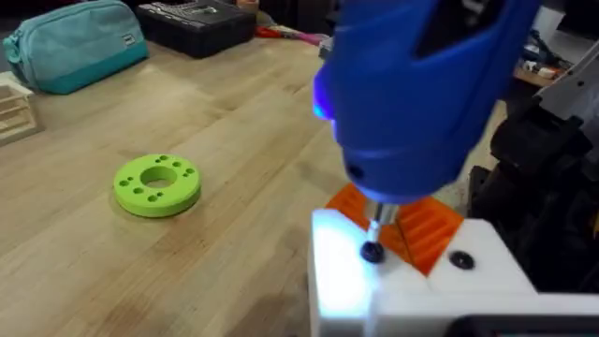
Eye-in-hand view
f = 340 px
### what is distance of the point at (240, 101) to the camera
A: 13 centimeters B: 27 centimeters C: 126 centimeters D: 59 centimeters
D

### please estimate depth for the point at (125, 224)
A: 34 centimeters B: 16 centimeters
A

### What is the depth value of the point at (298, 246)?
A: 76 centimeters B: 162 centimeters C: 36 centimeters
C

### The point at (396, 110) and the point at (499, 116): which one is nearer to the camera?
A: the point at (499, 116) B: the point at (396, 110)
B

